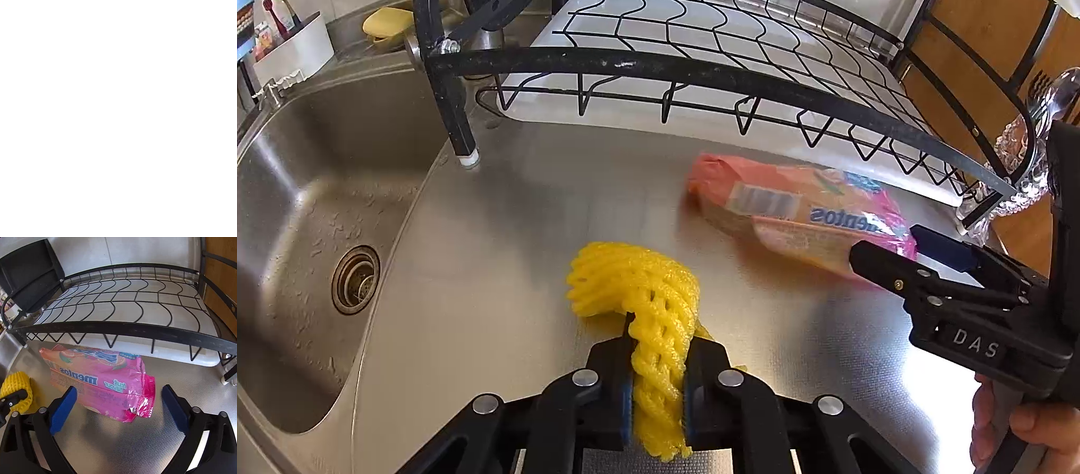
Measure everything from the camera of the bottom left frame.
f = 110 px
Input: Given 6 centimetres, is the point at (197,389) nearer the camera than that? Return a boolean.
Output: false
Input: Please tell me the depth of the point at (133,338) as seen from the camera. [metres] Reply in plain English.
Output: The point at (133,338) appears at a camera distance of 0.119 metres.
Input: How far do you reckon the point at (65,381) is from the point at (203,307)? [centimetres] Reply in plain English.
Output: Going straight from the point at (65,381) to the point at (203,307) covers 23.2 centimetres.
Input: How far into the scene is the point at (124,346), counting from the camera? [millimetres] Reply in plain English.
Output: The estimated depth of the point at (124,346) from the camera is 122 millimetres.
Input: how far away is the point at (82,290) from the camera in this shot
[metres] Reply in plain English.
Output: The depth of the point at (82,290) is 0.236 metres.
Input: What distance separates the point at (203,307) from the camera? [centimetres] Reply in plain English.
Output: From the lens, the point at (203,307) is about 13.2 centimetres away.
